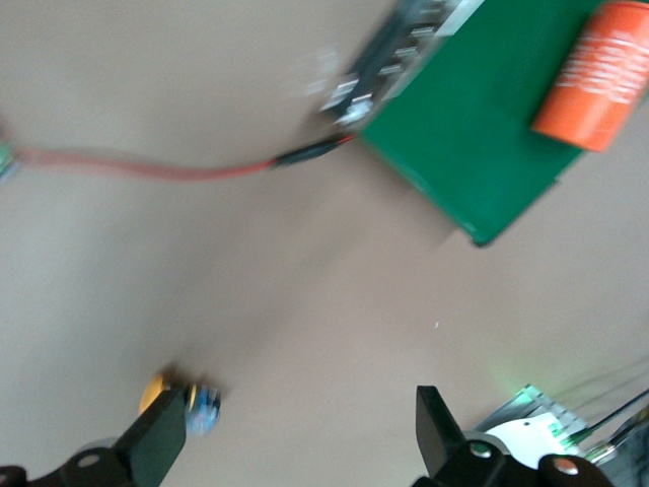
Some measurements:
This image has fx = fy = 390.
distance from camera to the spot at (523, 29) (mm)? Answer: About 247 mm
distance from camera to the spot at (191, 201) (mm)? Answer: About 332 mm
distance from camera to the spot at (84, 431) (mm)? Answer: About 435 mm
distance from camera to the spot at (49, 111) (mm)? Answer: About 280 mm
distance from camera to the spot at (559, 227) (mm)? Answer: About 421 mm
